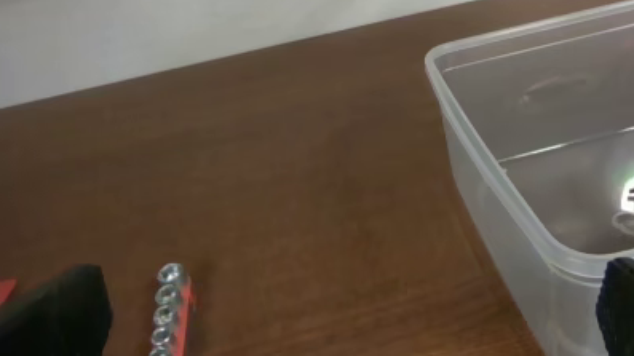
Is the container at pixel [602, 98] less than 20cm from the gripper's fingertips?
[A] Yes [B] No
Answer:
[B]
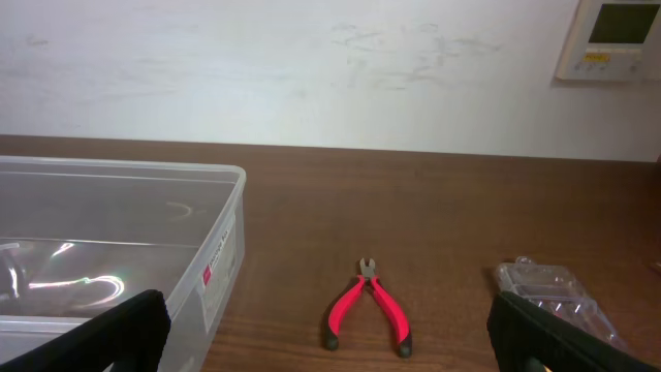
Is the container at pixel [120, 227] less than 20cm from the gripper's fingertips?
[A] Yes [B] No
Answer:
[B]
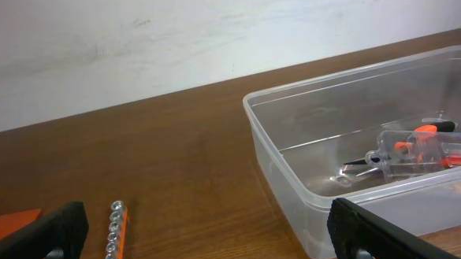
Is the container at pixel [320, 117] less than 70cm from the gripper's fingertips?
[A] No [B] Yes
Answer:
[B]
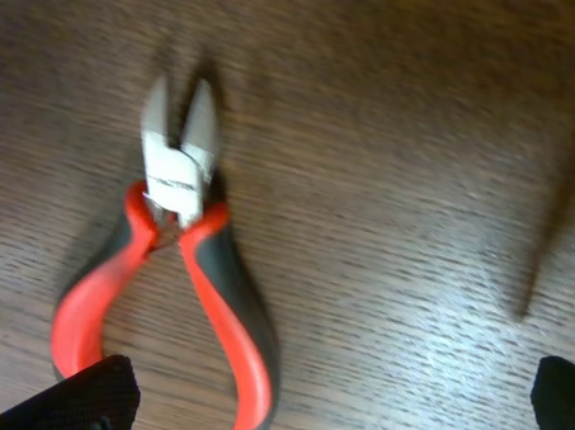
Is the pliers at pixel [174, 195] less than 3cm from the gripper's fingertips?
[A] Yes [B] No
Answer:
[B]
